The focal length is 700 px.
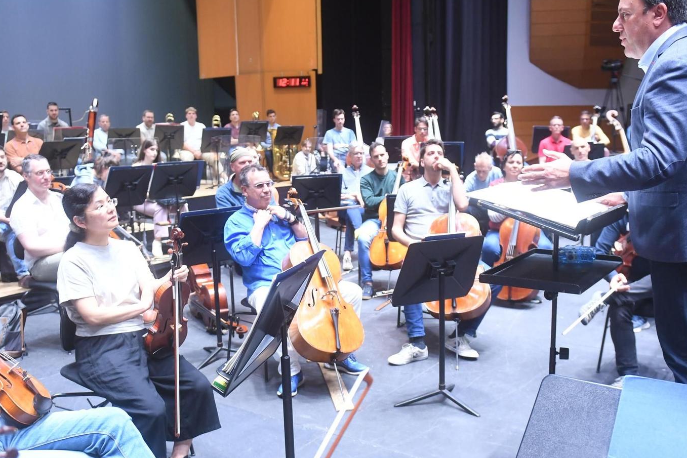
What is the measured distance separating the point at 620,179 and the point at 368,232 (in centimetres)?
456

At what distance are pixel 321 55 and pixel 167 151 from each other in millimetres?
4286

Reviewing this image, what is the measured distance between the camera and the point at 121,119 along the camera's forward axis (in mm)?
14689

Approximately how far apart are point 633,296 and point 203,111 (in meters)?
13.6

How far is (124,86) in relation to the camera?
48.0 feet

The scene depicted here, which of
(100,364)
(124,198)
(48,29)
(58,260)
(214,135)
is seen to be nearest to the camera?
(100,364)

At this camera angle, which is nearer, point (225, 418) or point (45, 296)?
point (225, 418)

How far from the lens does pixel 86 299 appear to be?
3087 millimetres

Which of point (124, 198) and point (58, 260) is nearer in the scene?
point (58, 260)

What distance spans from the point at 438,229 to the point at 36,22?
426 inches

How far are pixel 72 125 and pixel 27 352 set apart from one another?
923 cm

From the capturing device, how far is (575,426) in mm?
1759

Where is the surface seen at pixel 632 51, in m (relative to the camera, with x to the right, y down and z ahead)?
(0.97, -0.60, 2.35)

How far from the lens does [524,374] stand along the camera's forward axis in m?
4.44

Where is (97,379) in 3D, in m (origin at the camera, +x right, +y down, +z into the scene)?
(-1.05, 0.65, 3.04)

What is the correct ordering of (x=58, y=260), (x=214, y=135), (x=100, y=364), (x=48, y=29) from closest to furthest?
1. (x=100, y=364)
2. (x=58, y=260)
3. (x=214, y=135)
4. (x=48, y=29)

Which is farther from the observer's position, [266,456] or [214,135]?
[214,135]

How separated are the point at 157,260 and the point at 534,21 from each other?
26.2 feet

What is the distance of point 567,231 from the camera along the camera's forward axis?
217 centimetres

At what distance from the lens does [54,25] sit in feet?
43.9

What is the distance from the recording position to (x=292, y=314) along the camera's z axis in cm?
256

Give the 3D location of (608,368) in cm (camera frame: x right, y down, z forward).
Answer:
(171, 90, 444)

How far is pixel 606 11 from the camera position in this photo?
11450 mm
